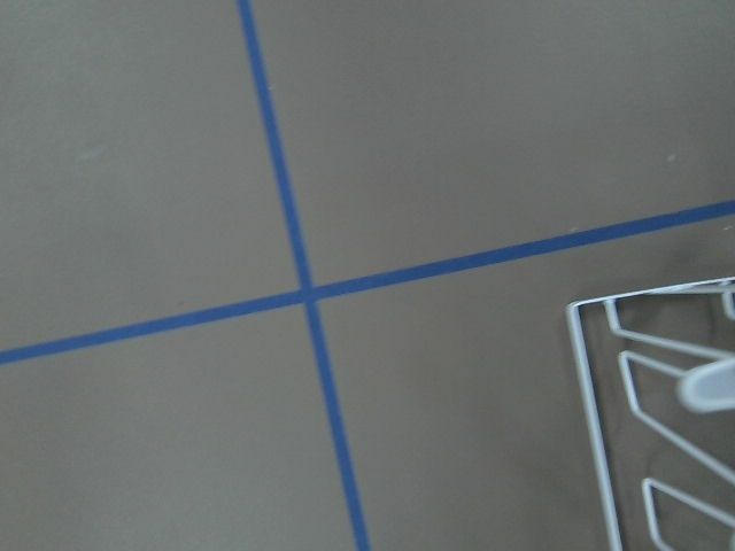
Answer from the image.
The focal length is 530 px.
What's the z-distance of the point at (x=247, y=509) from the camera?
406 millimetres
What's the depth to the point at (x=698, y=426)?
375 millimetres
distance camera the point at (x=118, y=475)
415 millimetres
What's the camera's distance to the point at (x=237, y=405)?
408 millimetres
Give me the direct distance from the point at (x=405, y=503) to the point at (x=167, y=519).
185 millimetres
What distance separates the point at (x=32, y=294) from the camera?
425 millimetres
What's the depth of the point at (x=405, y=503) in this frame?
395 millimetres
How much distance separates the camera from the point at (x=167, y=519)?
411 millimetres
